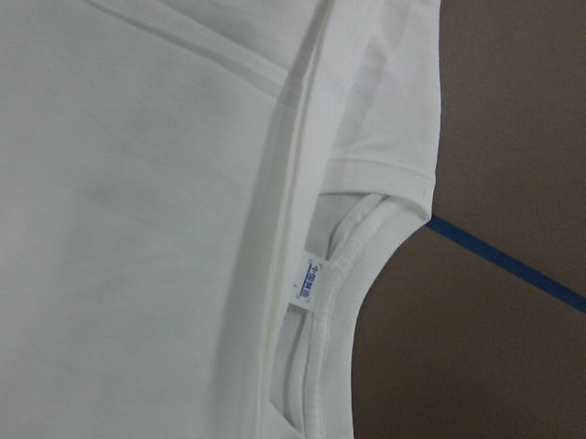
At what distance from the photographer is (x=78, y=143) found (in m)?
0.23

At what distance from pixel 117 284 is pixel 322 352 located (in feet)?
0.39

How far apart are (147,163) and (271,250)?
0.280ft

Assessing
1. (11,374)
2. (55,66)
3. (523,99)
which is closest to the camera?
(11,374)

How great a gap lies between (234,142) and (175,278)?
3.39 inches

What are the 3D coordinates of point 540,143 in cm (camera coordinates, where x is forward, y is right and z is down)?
(30.1, 17.5, -5.4)

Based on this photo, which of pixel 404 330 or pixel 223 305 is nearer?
pixel 223 305

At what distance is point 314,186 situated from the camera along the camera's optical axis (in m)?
0.26

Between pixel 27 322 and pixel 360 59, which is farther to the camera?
pixel 360 59

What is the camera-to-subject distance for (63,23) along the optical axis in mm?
240

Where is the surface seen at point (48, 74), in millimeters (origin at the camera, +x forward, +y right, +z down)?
(234, -136, -80)

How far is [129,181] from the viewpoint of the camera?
9.23 inches

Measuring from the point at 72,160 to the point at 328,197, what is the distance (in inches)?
5.72

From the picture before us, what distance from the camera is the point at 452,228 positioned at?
27.6cm

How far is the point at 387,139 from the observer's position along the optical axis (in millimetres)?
273

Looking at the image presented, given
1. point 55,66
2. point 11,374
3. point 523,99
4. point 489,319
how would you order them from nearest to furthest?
point 11,374 → point 55,66 → point 489,319 → point 523,99

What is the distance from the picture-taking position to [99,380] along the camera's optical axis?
217 millimetres

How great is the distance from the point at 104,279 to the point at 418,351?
18.6cm

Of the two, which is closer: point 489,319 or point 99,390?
point 99,390

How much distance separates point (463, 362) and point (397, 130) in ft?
0.50

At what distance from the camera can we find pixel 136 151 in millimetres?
238

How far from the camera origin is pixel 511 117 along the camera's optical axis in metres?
0.30

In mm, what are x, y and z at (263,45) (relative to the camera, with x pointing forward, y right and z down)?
(265, -19, -108)
